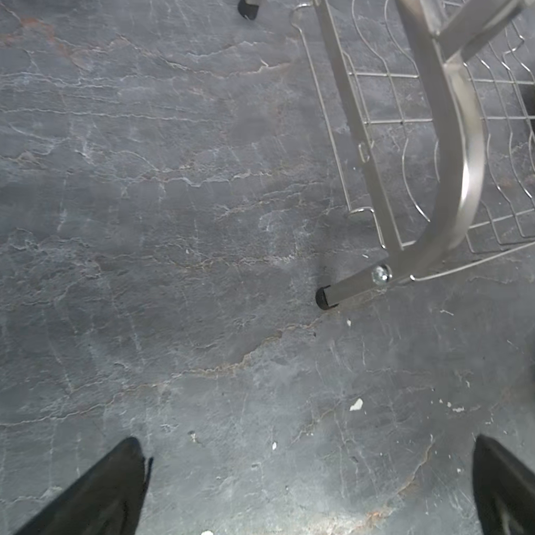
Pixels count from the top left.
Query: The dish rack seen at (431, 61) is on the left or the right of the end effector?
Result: Right, I think.
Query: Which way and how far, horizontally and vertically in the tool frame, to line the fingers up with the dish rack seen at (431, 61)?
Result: You'd move 0.048 meters to the right and 0.088 meters up.
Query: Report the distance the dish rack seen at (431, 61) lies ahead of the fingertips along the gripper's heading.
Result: 0.089 meters.
